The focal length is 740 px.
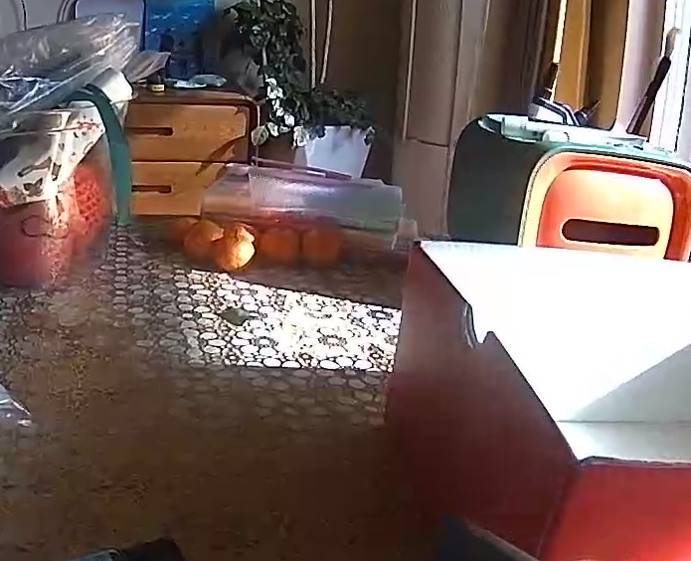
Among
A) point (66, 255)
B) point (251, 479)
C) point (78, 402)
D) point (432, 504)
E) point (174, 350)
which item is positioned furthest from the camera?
point (66, 255)

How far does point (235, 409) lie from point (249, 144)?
4.854 ft

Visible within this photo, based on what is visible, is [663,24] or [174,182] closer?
[663,24]

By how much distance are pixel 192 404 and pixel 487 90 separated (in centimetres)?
157.3

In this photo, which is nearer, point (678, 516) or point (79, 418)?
point (678, 516)

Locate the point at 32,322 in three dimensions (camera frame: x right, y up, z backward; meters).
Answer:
(-0.222, -0.028, -0.496)

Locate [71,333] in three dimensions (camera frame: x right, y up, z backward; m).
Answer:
(-0.190, -0.036, -0.489)

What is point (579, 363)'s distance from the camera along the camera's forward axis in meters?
0.432

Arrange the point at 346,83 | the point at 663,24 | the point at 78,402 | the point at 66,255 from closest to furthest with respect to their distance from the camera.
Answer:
the point at 78,402 → the point at 66,255 → the point at 663,24 → the point at 346,83

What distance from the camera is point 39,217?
0.538 m

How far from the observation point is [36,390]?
16.23 inches

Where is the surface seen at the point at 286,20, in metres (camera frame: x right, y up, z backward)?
(-0.135, 0.697, -1.902)

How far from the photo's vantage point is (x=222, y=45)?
196.3 cm

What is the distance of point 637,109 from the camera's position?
167.8 cm

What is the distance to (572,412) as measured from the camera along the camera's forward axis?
0.443 metres

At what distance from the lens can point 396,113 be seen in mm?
2000

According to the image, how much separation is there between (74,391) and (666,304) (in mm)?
365

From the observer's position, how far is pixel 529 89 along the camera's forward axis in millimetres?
1715

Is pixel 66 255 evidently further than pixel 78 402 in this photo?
Yes

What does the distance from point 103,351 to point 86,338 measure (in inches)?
0.94

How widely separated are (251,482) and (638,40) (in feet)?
5.335

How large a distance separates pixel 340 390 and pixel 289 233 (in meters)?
0.234

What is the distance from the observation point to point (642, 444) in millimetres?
431
